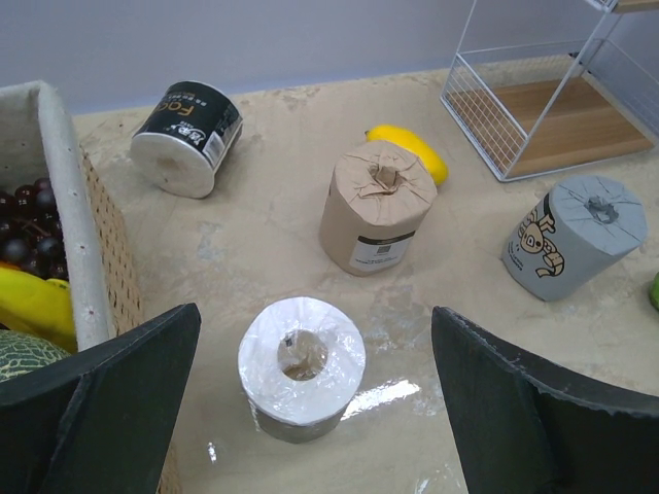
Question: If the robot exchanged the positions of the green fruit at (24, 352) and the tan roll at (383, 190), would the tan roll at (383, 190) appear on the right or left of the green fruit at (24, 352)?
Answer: Left.

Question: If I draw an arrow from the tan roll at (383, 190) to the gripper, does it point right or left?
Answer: Left.

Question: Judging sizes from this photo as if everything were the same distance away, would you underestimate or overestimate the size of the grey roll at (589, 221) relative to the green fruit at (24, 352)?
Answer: Underestimate.

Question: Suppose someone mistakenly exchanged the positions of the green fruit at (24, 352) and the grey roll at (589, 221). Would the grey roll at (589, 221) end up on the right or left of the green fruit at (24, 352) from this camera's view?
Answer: Left.

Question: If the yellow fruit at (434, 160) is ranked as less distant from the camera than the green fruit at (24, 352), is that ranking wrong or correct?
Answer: Wrong.

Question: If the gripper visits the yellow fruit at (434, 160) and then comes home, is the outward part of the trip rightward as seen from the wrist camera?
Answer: Yes.

